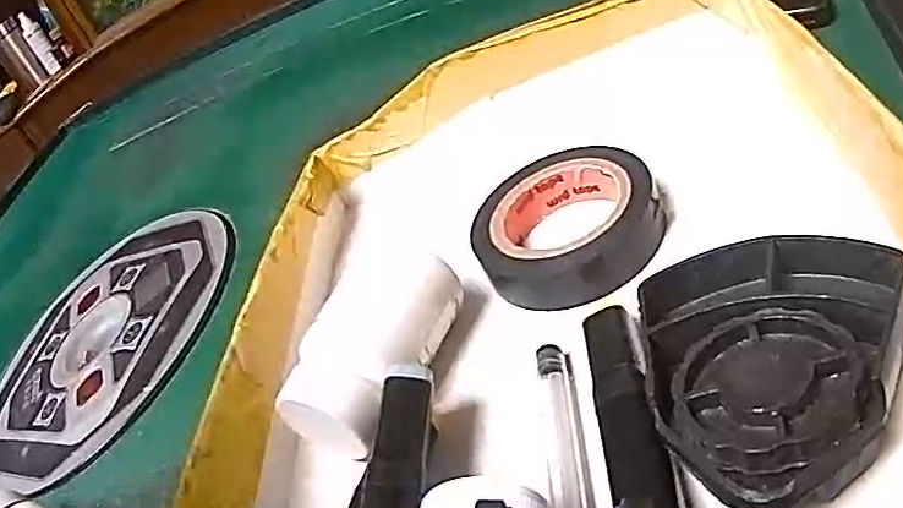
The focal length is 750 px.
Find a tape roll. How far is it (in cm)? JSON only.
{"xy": [542, 276], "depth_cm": 22.1}
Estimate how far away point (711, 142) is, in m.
0.235
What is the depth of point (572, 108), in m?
0.269
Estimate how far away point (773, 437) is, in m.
0.141
